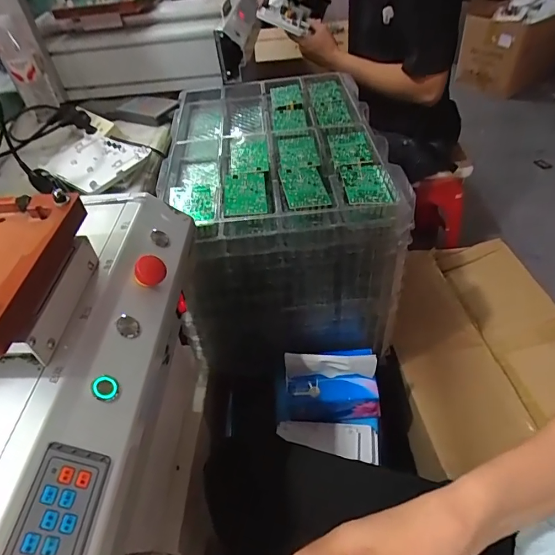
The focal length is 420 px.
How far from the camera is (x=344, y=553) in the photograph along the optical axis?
28.9 centimetres

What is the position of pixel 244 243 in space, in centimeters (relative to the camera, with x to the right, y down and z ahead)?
(-4.6, -4.7, 58.4)

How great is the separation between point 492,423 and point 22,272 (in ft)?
2.51

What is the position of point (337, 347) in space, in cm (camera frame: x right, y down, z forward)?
(10.7, 12.4, 74.5)

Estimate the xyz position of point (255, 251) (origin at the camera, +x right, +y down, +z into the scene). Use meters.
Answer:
(-0.032, -0.036, 0.594)

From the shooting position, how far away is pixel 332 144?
2.255 ft

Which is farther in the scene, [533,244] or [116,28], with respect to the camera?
[533,244]

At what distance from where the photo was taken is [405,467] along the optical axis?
0.79m

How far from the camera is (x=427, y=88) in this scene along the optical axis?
0.90 metres

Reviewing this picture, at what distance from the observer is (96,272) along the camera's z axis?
1.270ft

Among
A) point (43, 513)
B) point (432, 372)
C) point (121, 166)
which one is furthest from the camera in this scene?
point (432, 372)

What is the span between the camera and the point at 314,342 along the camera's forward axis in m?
0.73

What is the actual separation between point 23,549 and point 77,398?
94 millimetres

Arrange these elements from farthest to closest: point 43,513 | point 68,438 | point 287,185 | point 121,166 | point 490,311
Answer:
point 490,311
point 121,166
point 287,185
point 68,438
point 43,513

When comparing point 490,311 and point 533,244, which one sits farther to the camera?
point 533,244

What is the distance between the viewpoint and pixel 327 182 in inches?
24.23

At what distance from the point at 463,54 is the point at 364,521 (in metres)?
1.97

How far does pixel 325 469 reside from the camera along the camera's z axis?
1.849 ft

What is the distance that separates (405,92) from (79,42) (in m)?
0.72

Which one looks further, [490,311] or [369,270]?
[490,311]

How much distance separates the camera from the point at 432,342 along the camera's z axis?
877 millimetres

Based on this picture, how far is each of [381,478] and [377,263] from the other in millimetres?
293

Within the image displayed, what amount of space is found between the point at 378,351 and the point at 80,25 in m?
0.98
